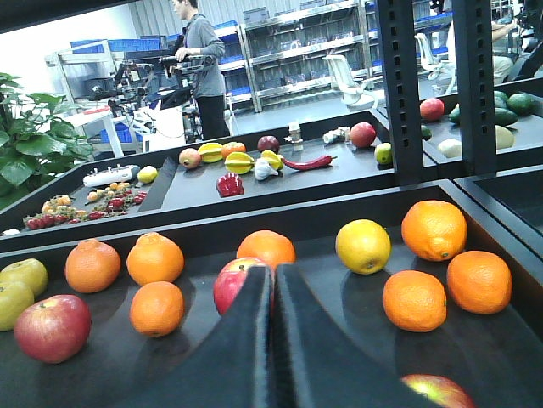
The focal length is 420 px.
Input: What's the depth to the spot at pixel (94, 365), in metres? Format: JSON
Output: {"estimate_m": 0.607}
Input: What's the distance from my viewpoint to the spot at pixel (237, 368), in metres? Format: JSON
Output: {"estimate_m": 0.070}
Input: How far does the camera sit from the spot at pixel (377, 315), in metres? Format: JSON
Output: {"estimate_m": 0.575}
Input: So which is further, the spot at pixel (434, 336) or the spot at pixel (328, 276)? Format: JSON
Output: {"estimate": "spot at pixel (328, 276)"}
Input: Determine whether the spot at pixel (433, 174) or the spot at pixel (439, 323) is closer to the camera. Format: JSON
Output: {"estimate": "spot at pixel (439, 323)"}
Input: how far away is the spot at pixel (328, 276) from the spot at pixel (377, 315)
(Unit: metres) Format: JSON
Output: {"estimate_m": 0.133}
